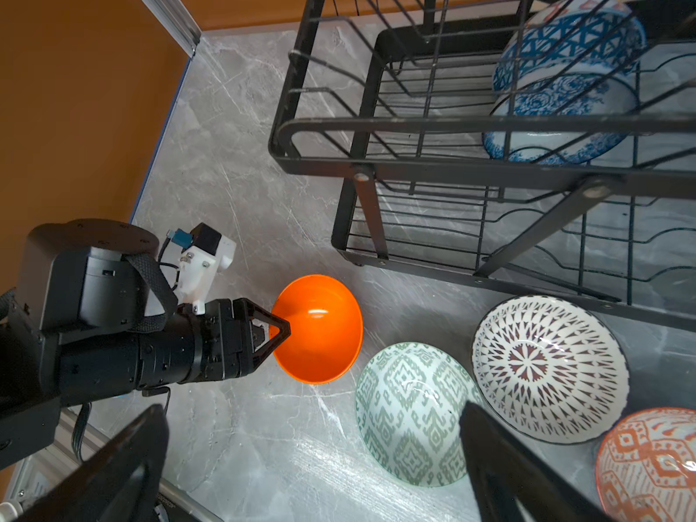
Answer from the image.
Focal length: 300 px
Relative to the gripper, is the blue geometric bowl at (571, 41) positioned on the left or the right in this image?
A: left
B: right
B
Please say whether the pale green patterned bowl at (406, 414) appears left or right of the blue geometric bowl at (571, 41) in the photo.
A: left
B: right
A
Going by the photo, to move the pale green patterned bowl at (406, 414) to where the white-and-black lattice bowl at (549, 364) is, would you go right or left?
A: right
B: left
A
With respect to the blue geometric bowl at (571, 41), does the white-and-black lattice bowl at (549, 364) appear down or up in the frame?
A: up
B: down
B
If the gripper travels 10 inches the way it's pointing, do its fingertips pass the point level with the pale green patterned bowl at (406, 414)?
A: Yes
B: No
A
